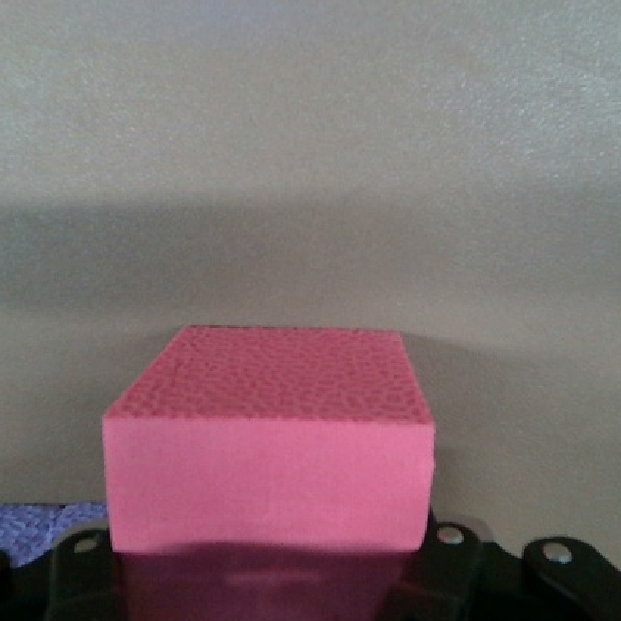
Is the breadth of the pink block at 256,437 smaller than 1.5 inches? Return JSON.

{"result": false}

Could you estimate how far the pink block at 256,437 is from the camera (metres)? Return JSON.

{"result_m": 0.101}

